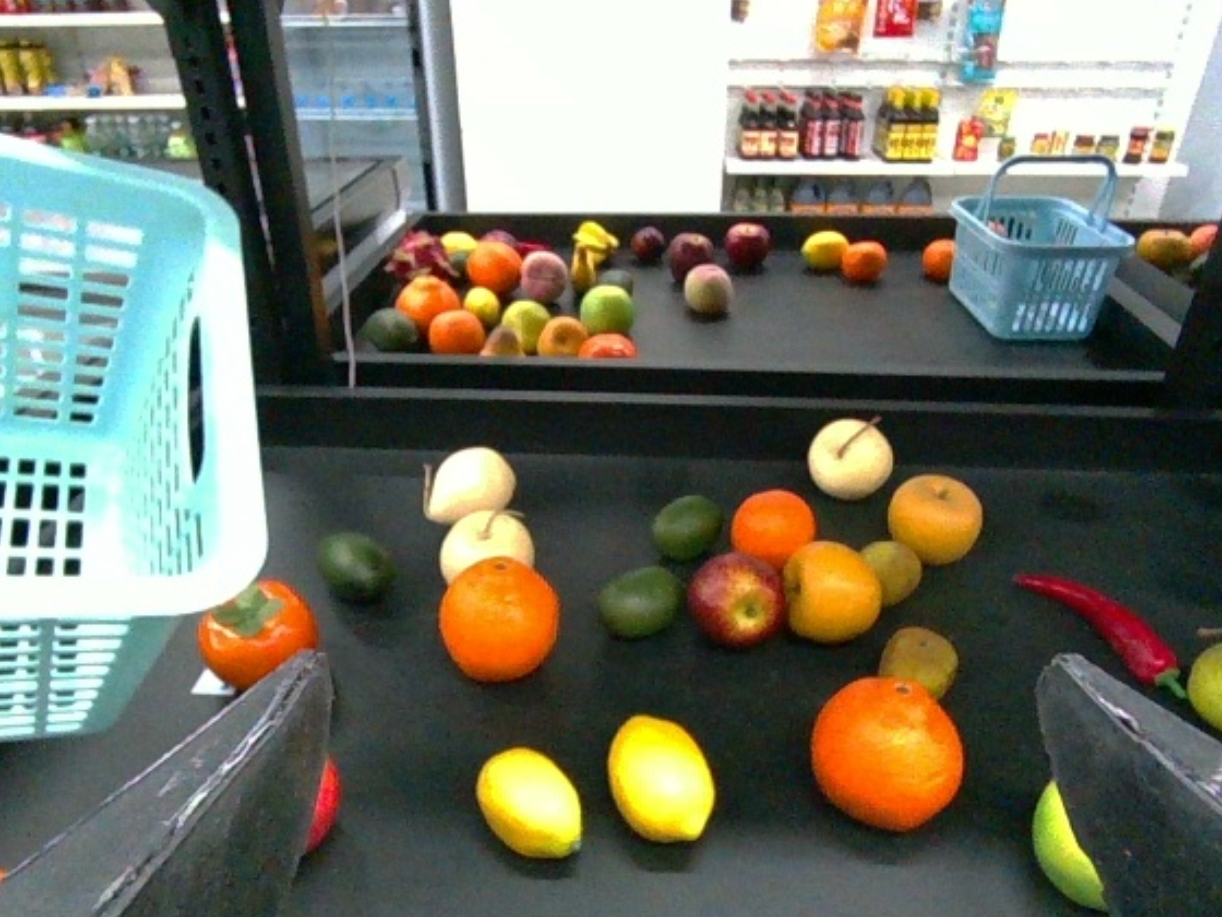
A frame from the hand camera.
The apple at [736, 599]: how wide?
Best guess: 8.2 centimeters.
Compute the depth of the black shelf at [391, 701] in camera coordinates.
The black shelf at [391, 701] sits about 71.1 centimeters away.
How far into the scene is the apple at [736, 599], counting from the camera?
The apple at [736, 599] sits about 73.6 centimeters away.
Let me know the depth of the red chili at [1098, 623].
It's roughly 76.8 centimeters from the lens.
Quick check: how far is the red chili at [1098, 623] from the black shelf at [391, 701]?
~61.9 centimeters
